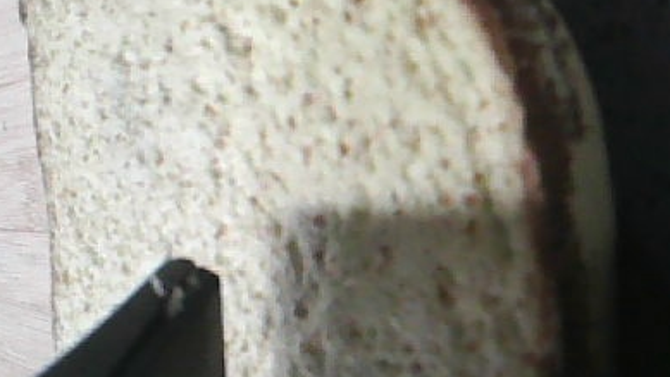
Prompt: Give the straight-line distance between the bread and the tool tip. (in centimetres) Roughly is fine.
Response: 3 cm

